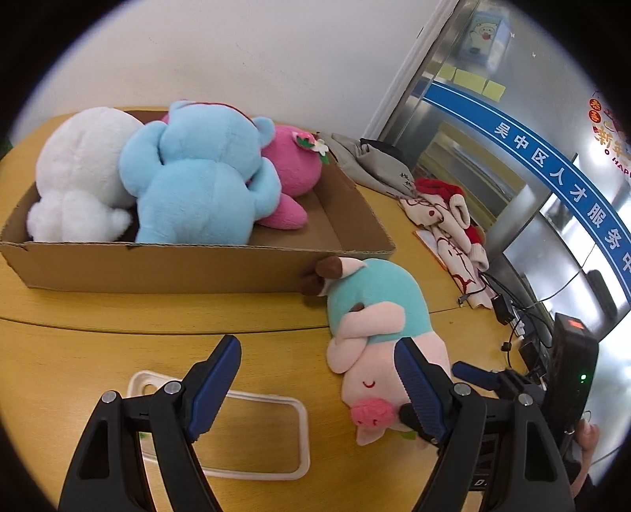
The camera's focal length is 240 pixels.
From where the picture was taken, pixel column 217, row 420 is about 0.151 meters away.
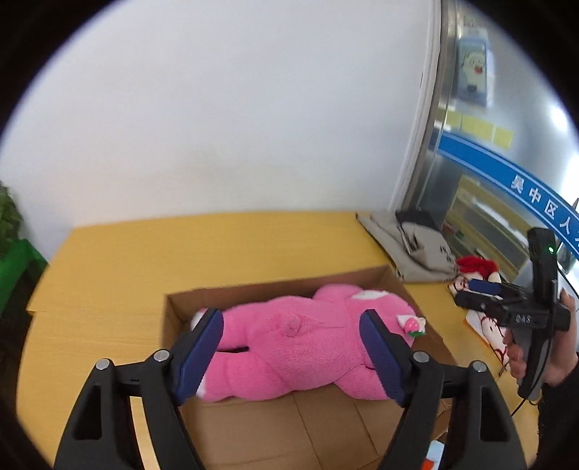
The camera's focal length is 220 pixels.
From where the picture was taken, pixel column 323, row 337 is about 0.275 meters away.
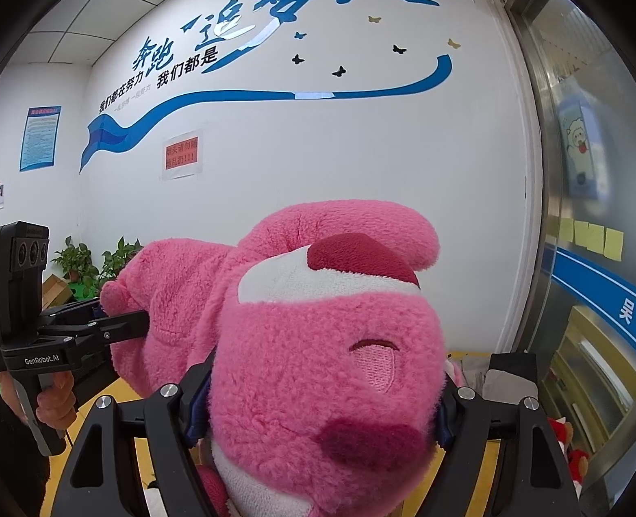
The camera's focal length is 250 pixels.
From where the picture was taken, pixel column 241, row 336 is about 0.082 meters away.
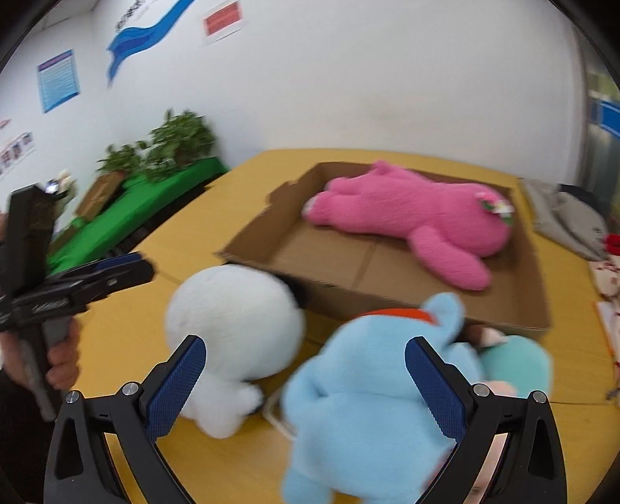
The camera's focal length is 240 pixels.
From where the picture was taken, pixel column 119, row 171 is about 1.474 meters away.
